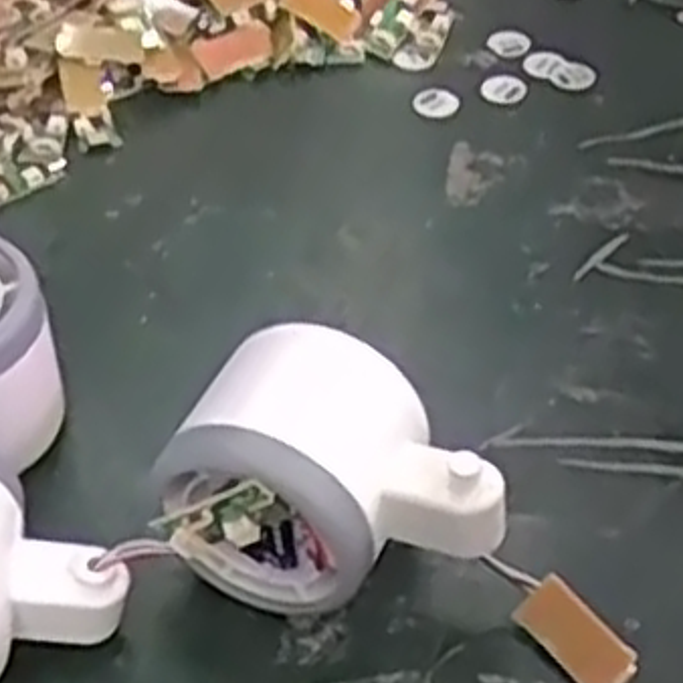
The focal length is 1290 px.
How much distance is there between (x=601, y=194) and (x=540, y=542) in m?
0.16

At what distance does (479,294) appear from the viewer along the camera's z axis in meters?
0.42

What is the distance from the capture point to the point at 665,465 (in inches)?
14.51

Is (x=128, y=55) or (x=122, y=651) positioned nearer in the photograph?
(x=122, y=651)

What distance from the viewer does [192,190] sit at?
462 millimetres

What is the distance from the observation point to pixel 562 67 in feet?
1.67

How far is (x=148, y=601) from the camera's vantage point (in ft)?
1.09

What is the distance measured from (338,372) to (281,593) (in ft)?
0.19

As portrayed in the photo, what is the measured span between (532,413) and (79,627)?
0.482 ft

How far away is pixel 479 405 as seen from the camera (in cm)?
38.2

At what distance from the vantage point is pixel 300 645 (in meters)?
0.33

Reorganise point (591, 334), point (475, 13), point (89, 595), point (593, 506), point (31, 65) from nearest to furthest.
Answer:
point (89, 595) → point (593, 506) → point (591, 334) → point (31, 65) → point (475, 13)

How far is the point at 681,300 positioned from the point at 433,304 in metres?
0.08

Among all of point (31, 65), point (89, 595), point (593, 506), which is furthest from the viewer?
point (31, 65)

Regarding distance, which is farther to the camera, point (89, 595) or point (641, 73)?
point (641, 73)

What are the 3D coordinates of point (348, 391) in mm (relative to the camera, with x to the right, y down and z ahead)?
(2, 13, 324)

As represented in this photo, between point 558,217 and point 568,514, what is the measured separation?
0.433ft

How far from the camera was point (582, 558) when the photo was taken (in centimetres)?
34.0

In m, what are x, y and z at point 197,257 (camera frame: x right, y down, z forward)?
(-0.049, -0.028, 0.436)

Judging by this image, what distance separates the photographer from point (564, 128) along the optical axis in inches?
19.11

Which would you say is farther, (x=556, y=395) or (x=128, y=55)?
(x=128, y=55)

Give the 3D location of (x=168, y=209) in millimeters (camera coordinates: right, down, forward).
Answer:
(-61, -46, 457)

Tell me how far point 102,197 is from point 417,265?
0.12 m
